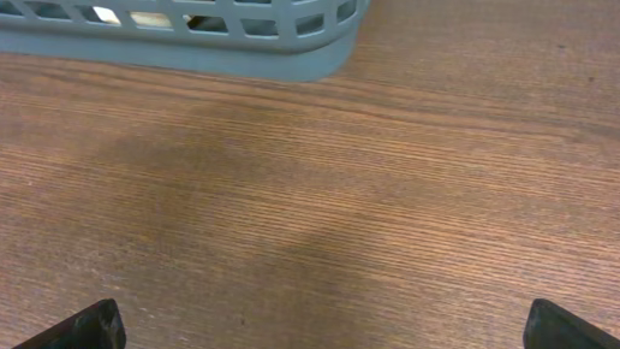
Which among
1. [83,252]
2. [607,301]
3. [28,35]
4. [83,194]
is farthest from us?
[28,35]

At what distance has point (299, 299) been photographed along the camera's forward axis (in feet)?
0.627

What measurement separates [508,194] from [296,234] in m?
0.119

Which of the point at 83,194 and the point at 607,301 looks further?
the point at 83,194

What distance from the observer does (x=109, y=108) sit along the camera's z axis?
0.910 ft

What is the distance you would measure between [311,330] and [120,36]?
0.735ft

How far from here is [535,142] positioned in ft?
0.742

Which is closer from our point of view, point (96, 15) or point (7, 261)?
point (7, 261)

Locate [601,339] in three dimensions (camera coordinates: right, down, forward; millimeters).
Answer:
(55, 31, 70)

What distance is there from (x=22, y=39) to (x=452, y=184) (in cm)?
32.9

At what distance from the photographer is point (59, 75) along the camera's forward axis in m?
0.302

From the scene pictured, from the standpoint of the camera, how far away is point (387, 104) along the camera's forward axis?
254 mm

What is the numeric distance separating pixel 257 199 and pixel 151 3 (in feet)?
0.411

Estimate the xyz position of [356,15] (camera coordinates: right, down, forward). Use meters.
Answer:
(0.028, -0.097, 0.236)

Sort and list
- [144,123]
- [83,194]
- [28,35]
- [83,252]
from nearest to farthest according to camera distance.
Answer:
[83,252] < [83,194] < [144,123] < [28,35]

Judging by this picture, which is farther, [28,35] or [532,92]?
[28,35]

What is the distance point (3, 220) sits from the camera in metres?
0.235

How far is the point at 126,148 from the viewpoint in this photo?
0.839ft

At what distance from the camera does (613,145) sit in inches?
8.66

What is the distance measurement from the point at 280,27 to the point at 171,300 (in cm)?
15.6

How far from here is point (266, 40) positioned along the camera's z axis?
232 millimetres

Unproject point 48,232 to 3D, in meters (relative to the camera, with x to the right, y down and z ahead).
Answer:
(-0.149, 0.033, 0.227)

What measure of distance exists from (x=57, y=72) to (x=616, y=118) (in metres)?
0.391
